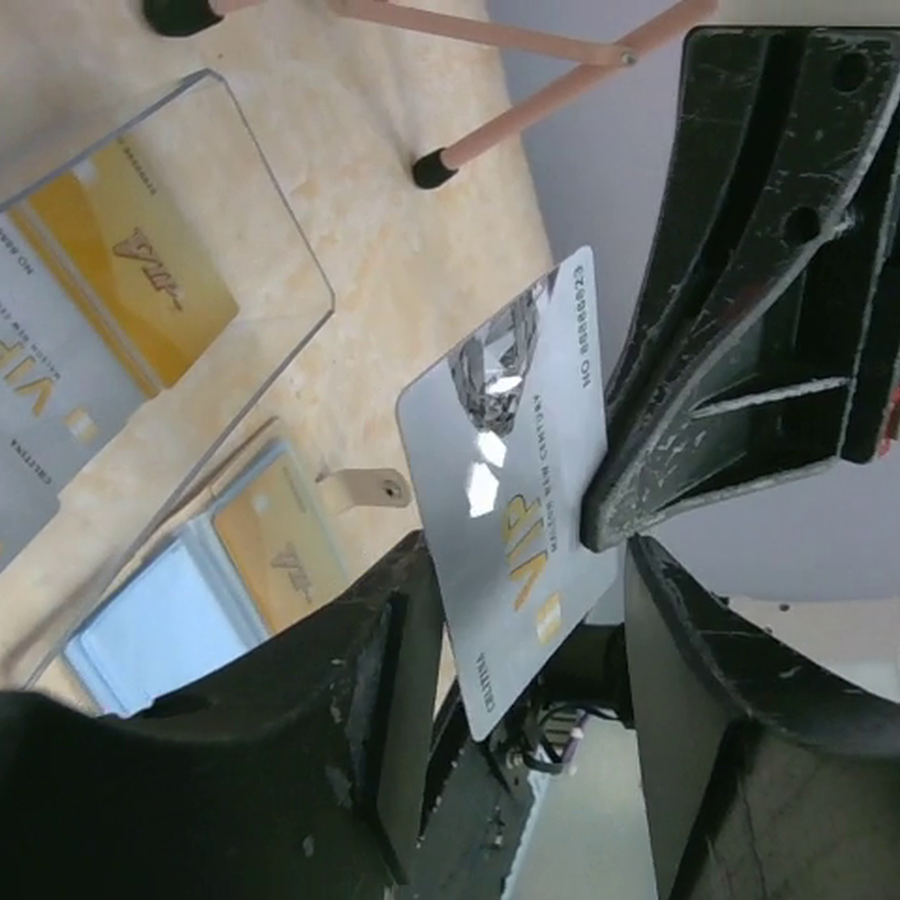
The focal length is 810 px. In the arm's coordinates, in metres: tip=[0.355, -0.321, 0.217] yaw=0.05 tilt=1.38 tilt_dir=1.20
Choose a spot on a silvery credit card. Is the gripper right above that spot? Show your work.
Silvery credit card: pixel (501, 411)
Going straight down, the gripper lands at: (513, 556)
Error right in the picture: about -0.021 m
Error up in the picture: about 0.022 m
Picture right, in the arm's axes = (cos(yaw), sin(yaw)) = (cos(0.05), sin(0.05)) = (0.999, 0.050)
Picture up, in the arm's axes = (-sin(yaw), cos(yaw)) = (-0.050, 0.999)
Move = error right * picture right + error up * picture up = -0.021 * (0.999, 0.050) + 0.022 * (-0.050, 0.999) = (-0.022, 0.021) m
Goal = tip + move = (0.355, -0.321) + (-0.022, 0.021) = (0.333, -0.300) m
Distance to move = sqrt((-0.022)^2 + 0.021^2) = 0.030 m
Lined up (within 0.02 m)? 0.030 >= 0.02, so no
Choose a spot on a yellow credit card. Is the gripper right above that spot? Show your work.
Yellow credit card: pixel (126, 257)
Going straight down, the gripper lands at: (513, 556)
Error right in the picture: about 0.039 m, ignoring height (the point only appears left of the landing spot because of the viewpoint)
Error up in the picture: about 0.117 m
Picture right, in the arm's axes = (cos(yaw), sin(yaw)) = (cos(0.05), sin(0.05)) = (0.999, 0.050)
Picture up, in the arm's axes = (-sin(yaw), cos(yaw)) = (-0.050, 0.999)
Move = error right * picture right + error up * picture up = 0.039 * (0.999, 0.050) + 0.117 * (-0.050, 0.999) = (0.033, 0.119) m
Goal = tip + move = (0.355, -0.321) + (0.033, 0.119) = (0.388, -0.202) m
Distance to move = sqrt(0.033^2 + 0.119^2) = 0.123 m
Lined up (within 0.02 m)? 0.123 >= 0.02, so no
